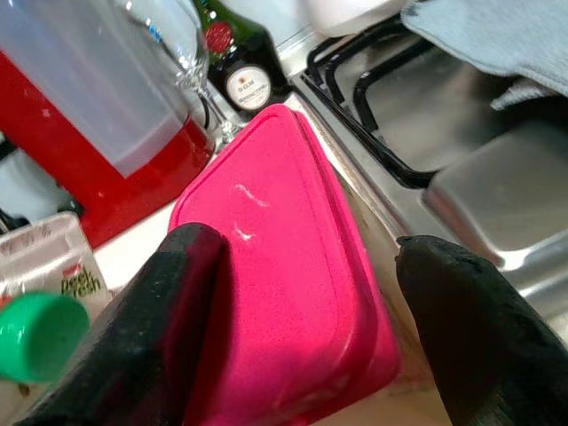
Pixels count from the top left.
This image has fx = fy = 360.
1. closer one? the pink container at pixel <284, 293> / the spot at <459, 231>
pink container at pixel <284, 293>
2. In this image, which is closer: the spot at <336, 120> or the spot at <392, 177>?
spot at <392, 177>
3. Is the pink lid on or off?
On, it looks closed
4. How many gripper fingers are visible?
Two
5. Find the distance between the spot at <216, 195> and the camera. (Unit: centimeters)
12.9
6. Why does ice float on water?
Ice is less dense than liquid water.
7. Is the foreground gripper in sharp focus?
No, it's blurry
